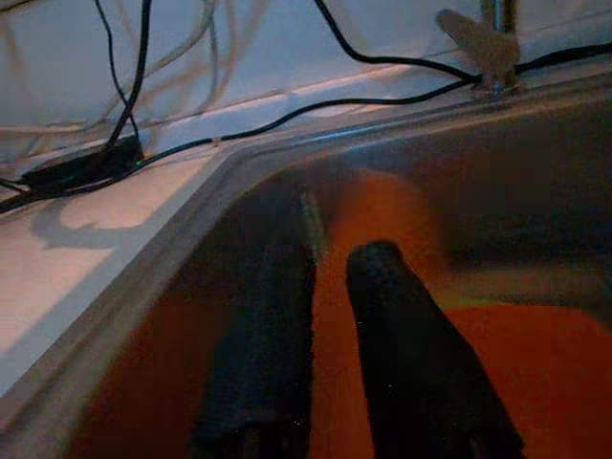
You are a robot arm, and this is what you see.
Seen from the camera, which is farther off, the spot at pixel (92, 203) or the spot at pixel (384, 292)? Answer in a sentence. That would be the spot at pixel (92, 203).
Distance of the spot at pixel (84, 277) from the lens? (in cm) Answer in a sentence. I'd estimate 24.6cm.
Taking depth into account, what's the distance between the spot at pixel (369, 245) and the spot at pixel (368, 86)? (in cm) Tell me briefly. Around 34.4cm, point to point.
Which one is more in the foreground, the spot at pixel (368, 86) or the spot at pixel (73, 122)? Tell me briefly. The spot at pixel (368, 86), by the look of it.
